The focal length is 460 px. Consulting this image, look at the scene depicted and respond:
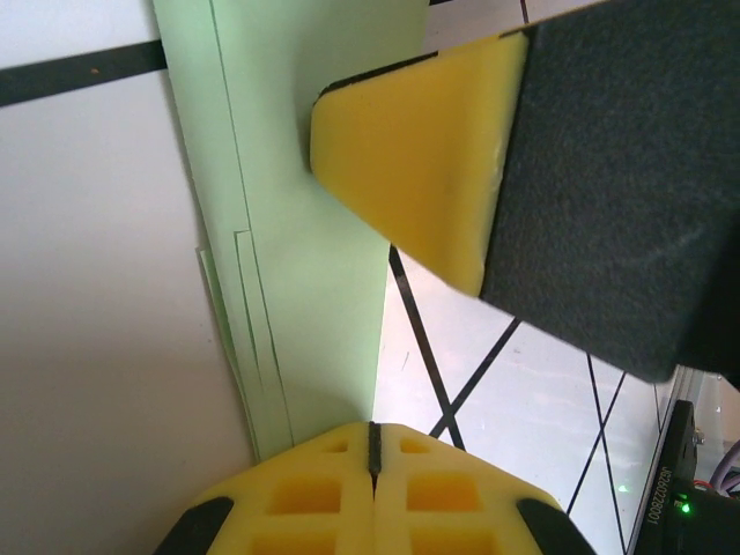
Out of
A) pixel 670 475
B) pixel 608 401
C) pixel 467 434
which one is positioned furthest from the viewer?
pixel 670 475

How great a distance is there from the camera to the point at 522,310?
67 millimetres

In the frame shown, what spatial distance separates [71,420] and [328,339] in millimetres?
46

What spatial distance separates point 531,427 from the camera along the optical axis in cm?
16.5

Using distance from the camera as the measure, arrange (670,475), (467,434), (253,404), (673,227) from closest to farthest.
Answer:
(673,227)
(253,404)
(467,434)
(670,475)

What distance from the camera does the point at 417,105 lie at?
0.207 ft

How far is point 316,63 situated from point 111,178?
4.6 cm

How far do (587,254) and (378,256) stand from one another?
51mm

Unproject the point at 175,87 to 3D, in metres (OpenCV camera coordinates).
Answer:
(-0.029, -0.029, 0.069)

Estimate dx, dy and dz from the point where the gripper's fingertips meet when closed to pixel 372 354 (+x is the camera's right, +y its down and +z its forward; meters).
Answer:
(0.000, -0.018, 0.009)

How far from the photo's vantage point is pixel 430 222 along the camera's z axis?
2.62 inches

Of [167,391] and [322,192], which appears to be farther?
[322,192]

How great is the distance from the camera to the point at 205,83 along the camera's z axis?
72 millimetres

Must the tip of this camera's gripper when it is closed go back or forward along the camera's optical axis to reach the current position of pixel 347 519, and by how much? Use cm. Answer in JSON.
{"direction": "back", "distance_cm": 3.5}

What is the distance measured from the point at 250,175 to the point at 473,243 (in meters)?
0.040

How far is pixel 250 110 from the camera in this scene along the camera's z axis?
0.079m

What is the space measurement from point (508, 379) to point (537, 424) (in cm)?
3.2

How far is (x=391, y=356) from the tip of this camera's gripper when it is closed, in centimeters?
2.2

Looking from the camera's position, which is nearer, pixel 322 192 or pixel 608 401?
pixel 322 192

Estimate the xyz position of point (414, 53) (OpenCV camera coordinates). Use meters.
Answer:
(0.011, -0.055, 0.110)

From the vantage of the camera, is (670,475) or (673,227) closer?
(673,227)

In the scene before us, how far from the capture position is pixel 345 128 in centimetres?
7.5

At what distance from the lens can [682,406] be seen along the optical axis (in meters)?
0.361

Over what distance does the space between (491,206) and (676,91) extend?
0.024 m

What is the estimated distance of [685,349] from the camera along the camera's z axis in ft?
0.227

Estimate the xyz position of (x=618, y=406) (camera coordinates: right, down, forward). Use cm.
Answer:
(13.5, 6.8, 24.5)

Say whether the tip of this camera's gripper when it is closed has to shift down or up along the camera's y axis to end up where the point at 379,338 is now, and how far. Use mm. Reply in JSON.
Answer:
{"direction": "up", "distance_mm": 21}
